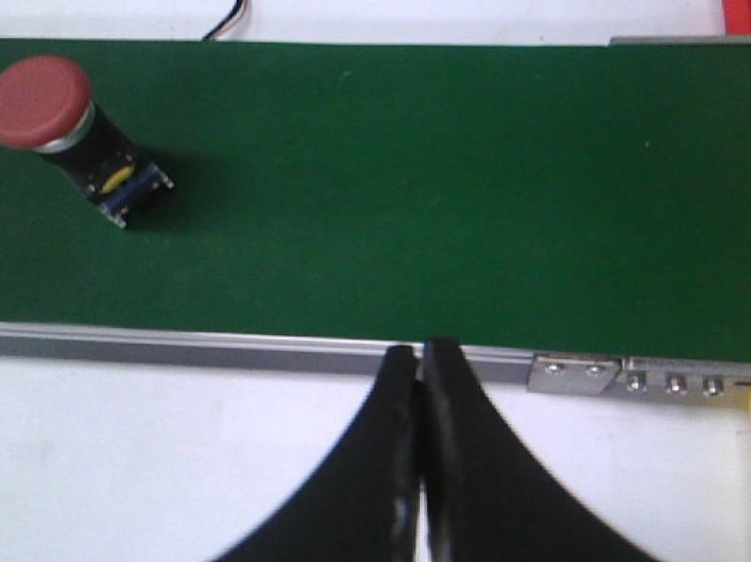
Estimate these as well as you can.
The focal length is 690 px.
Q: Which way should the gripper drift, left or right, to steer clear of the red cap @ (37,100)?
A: Right.
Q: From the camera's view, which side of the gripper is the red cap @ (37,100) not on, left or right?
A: Right.
